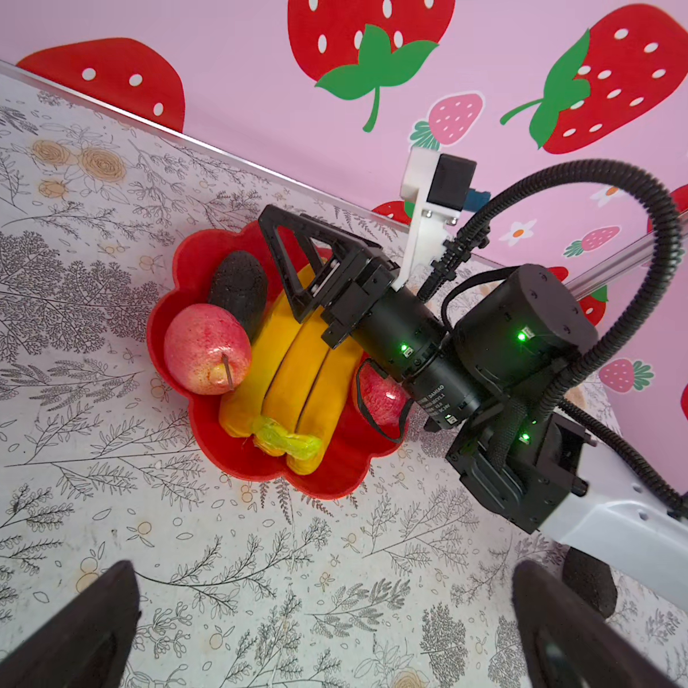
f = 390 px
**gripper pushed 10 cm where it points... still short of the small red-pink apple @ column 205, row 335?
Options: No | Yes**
Yes

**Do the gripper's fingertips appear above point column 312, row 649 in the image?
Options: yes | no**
yes

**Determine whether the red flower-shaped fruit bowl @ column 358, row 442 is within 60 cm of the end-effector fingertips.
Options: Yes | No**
Yes

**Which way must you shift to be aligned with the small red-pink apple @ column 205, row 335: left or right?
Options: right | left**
left

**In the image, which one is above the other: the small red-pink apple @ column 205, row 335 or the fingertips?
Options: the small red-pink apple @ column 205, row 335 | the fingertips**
the small red-pink apple @ column 205, row 335

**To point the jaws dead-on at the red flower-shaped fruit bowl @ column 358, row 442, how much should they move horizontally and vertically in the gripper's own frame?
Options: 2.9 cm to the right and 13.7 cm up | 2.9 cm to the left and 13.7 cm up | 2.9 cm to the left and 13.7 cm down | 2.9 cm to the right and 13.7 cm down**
2.9 cm to the right and 13.7 cm down

